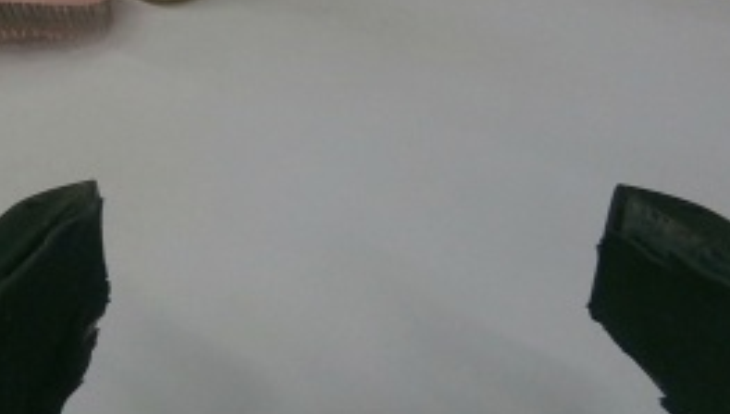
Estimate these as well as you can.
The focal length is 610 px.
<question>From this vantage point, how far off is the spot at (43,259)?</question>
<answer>Depth: 0.069 m.</answer>
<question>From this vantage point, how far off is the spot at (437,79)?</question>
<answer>Depth: 0.274 m.</answer>
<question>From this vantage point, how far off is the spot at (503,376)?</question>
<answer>Depth: 0.170 m.</answer>
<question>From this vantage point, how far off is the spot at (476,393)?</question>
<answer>Depth: 0.165 m.</answer>
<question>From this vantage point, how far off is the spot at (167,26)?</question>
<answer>Depth: 0.296 m.</answer>
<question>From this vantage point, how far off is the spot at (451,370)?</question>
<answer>Depth: 0.170 m.</answer>
